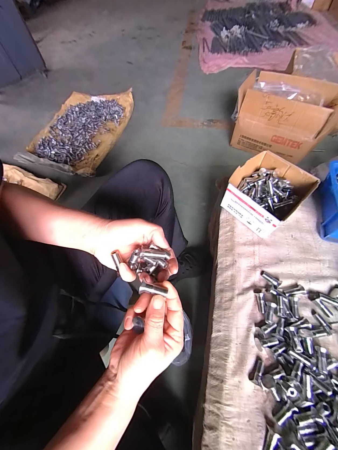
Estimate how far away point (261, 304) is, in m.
0.340
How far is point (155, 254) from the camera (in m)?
0.253
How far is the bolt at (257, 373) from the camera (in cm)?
29.7
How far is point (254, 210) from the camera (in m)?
0.380
